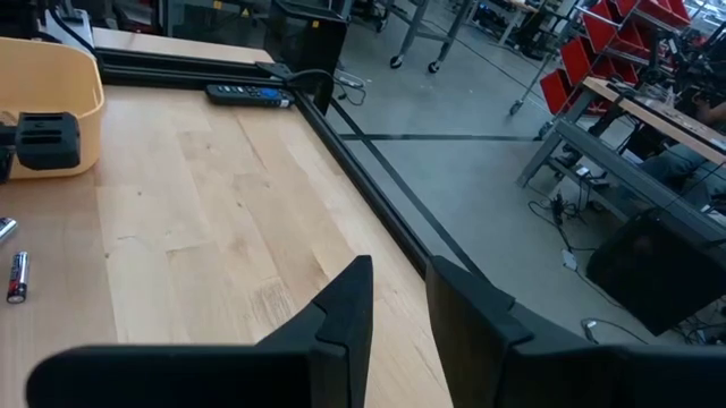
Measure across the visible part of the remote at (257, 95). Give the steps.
True span ≈ 13.5 cm
Opposite edges: (206, 93), (292, 98)
Span in pixels = √((292 - 206)² + (98 - 93)²) = 86 px
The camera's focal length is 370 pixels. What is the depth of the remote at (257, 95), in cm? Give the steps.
Distance from the camera = focal length × true span / span in pixels = 370 × 13.5 / 86 = 58.1 cm
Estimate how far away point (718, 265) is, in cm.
166.3
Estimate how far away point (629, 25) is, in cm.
318.5
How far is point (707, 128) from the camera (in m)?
2.041
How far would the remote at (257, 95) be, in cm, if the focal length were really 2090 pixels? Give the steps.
Distance from the camera = focal length × true span / span in pixels = 2090 × 13.5 / 86 = 328.1 cm
